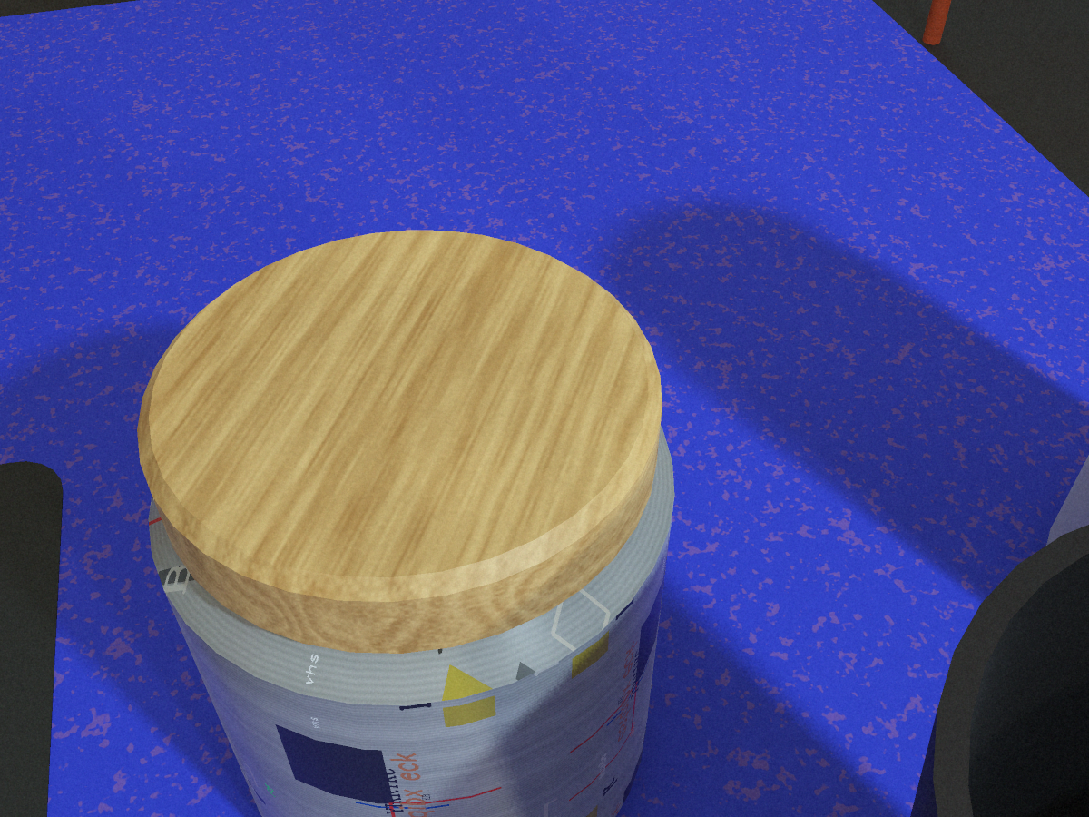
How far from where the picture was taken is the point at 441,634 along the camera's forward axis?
0.435 ft

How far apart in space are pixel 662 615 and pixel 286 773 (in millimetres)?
99

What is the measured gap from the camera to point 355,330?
0.157 m

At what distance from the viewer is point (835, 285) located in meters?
0.315

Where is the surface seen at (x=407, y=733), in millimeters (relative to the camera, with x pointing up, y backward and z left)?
(-42, -142, 18)

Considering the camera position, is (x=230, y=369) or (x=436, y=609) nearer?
(x=436, y=609)

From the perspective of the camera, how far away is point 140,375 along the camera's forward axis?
0.951 feet

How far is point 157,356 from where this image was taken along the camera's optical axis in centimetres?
29.5

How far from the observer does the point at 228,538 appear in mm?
131

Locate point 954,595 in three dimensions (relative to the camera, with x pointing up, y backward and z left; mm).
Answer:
(-41, -239, -90)

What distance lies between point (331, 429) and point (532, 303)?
0.120 feet

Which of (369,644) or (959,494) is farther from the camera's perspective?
(959,494)

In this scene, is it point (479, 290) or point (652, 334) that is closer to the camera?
point (479, 290)

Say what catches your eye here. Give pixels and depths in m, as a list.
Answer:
- jar (416,527): 0.132 m

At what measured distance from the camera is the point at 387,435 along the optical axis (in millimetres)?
142

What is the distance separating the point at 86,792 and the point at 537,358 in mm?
130

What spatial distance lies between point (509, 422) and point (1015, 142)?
292mm

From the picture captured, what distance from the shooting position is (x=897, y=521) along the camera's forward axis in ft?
0.833
